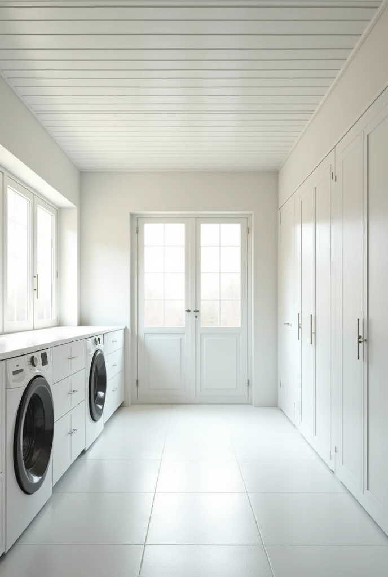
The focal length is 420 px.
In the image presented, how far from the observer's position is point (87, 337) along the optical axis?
3148mm

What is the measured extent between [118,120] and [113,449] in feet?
8.48

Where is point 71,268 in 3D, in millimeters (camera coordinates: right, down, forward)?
(-1312, -215, 4500)

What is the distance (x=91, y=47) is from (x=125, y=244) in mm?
2485

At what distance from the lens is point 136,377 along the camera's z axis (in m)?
4.74

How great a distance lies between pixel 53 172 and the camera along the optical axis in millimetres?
3730

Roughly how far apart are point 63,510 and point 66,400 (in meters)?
0.65

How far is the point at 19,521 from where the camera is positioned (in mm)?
1912

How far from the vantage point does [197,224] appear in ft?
15.8

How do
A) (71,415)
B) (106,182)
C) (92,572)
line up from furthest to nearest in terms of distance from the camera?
(106,182), (71,415), (92,572)

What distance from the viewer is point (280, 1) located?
2.01m

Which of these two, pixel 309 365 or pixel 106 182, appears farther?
pixel 106 182

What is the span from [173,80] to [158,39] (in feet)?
1.45

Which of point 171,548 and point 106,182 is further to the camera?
point 106,182

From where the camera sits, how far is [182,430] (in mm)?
3709

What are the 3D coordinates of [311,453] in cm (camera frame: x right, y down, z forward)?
(88, 124, 315)

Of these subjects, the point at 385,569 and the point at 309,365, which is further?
the point at 309,365

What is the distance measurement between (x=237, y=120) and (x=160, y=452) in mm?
2660

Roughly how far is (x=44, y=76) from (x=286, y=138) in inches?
82.4

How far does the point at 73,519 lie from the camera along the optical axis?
84.7 inches

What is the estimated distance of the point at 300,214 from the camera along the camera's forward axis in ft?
11.9

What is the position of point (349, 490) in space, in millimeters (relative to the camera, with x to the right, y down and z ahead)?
(916, 1192, 2469)

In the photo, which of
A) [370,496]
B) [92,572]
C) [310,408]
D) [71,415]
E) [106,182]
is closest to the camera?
[92,572]
